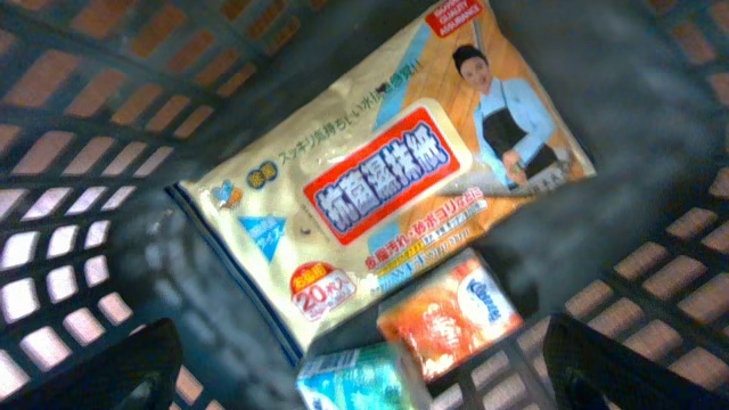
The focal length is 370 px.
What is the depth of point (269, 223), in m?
0.218
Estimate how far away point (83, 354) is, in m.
0.214
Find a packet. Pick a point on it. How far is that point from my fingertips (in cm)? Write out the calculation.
Where the fingertips would meet: at (361, 336), depth ~ 9.5 cm
Packet: at (451, 319), depth ~ 22.1 cm
Ahead = object depth - fingertip depth = 22.1 - 9.5 = 12.6 cm
Right of the fingertips ~ 5.3 cm
Down from the fingertips ~ 3.4 cm
Total distance = sqrt(ahead**2 + right**2 + down**2) = sqrt(12.6**2 + 5.3**2 + 3.4**2) = 14.1 cm
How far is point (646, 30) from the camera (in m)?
0.207
